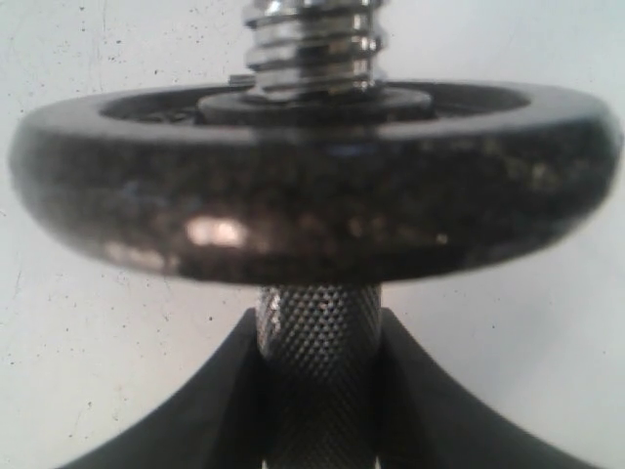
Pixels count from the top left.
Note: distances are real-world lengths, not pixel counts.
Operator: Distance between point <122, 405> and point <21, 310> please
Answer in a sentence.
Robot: Measured point to point, point <122, 405> and point <21, 310> are 44 mm apart.
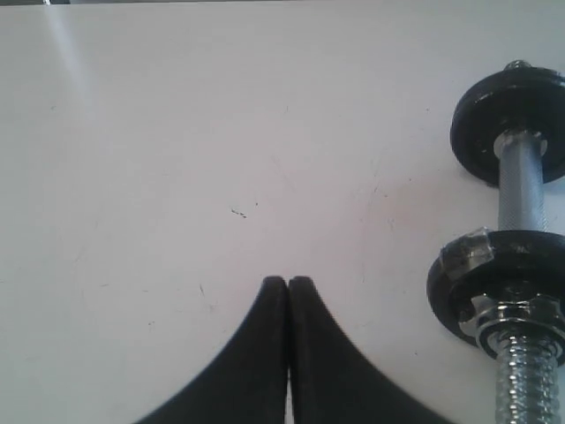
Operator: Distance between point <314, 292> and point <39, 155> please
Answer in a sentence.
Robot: Measured point to point, point <314, 292> and point <39, 155> are 345 mm apart.
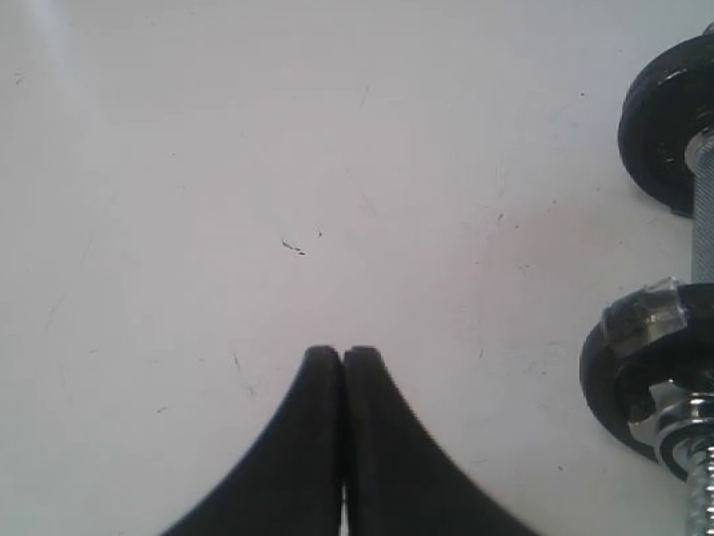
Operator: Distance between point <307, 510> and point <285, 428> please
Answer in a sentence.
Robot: Measured point to point, point <307, 510> and point <285, 428> are 19 mm apart.
